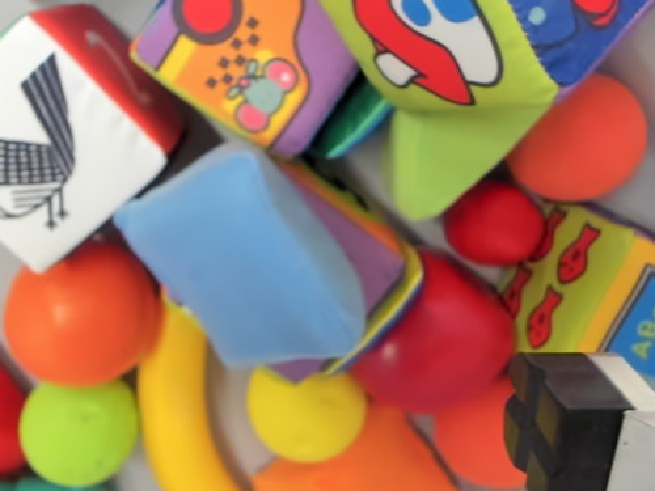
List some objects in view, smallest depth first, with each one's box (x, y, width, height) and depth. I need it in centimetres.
- blue sponge block: [115, 145, 250, 223]; 21.1 cm
- orange ball: [507, 73, 140, 129]; 29.1 cm
- orange ball: [4, 244, 157, 142]; 30.4 cm
- red ball: [352, 250, 162, 162]; 30.4 cm
- red ball: [444, 179, 101, 87]; 31.9 cm
- yellow ball: [248, 368, 119, 94]; 33.1 cm
- lime green ball: [20, 380, 119, 107]; 33.3 cm
- orange ball: [434, 377, 91, 111]; 34.6 cm

